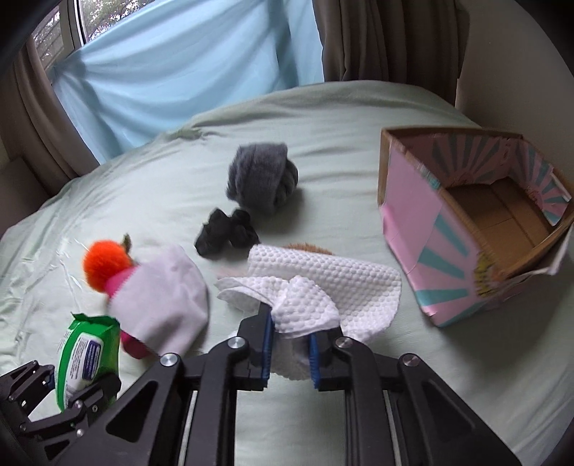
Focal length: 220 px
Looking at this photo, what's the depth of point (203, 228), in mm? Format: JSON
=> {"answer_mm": 260}
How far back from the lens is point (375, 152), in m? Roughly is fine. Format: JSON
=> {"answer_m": 0.32}
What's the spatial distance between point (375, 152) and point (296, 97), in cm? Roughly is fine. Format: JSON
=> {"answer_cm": 30}
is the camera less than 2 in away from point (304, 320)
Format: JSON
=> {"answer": false}
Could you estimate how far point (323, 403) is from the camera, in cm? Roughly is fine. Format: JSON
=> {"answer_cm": 14}
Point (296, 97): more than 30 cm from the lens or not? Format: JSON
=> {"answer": true}
